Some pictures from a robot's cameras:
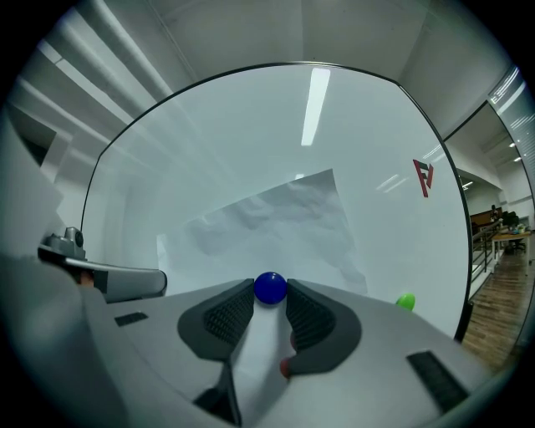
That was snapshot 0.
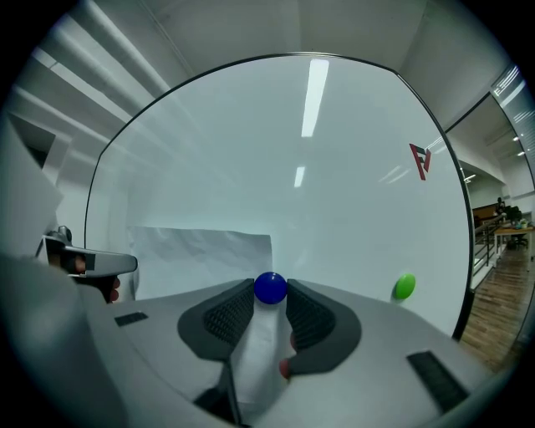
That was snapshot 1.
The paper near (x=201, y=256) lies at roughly 12.4 centimeters from the camera.
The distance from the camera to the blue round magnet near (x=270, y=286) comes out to 9.7 centimeters.
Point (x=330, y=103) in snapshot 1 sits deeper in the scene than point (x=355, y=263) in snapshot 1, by 3.1 centimeters.
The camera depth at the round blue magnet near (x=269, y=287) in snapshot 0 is 9.9 centimeters.
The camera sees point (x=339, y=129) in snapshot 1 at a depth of 12.4 centimeters.
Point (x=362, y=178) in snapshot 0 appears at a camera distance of 11.5 centimeters.
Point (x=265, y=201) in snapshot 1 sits 12.4 centimeters from the camera.
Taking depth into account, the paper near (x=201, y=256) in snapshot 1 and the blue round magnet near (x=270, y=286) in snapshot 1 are 8.1 centimeters apart.
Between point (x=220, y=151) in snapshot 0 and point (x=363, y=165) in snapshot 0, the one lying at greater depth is point (x=220, y=151) in snapshot 0.
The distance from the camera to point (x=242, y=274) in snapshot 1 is 11.7 centimeters.
